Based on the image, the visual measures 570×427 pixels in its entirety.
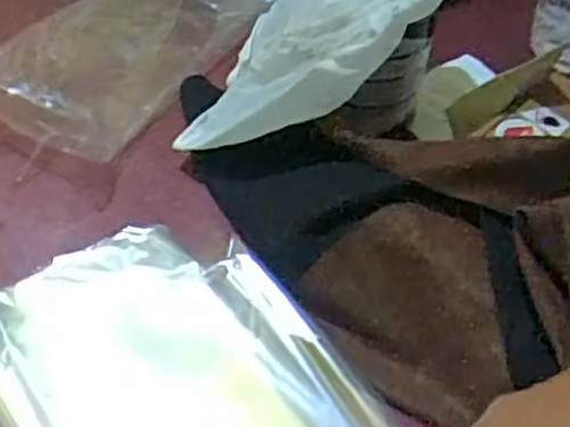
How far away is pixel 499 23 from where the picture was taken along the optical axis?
102.1 cm

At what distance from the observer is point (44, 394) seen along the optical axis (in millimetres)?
535

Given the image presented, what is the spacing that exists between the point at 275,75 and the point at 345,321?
0.671 feet

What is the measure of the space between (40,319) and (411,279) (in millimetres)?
280

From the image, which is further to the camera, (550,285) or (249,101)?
(249,101)

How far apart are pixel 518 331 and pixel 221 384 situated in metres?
0.211

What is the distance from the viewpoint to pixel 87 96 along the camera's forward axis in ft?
2.530

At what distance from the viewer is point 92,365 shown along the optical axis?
0.564 metres

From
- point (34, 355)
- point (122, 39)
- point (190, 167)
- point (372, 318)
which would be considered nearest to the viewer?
point (34, 355)

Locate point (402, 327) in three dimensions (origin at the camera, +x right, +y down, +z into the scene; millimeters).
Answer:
(88, 86, 611)

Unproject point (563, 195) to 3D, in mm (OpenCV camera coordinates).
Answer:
(198, -13, 595)

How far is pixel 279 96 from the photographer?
0.650 meters

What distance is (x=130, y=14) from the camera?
2.804 ft

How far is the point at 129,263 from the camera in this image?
0.627 meters

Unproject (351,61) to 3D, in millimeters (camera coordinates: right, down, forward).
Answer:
(51, -117, 622)

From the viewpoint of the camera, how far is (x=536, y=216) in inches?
22.48

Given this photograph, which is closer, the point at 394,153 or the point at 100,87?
the point at 394,153

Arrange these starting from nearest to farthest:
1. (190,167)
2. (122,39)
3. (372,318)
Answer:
(372,318)
(190,167)
(122,39)

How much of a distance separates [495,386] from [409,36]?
0.943 ft

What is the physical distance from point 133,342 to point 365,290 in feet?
0.596

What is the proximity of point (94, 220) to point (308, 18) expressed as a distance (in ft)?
0.814

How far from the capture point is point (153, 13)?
2.849ft
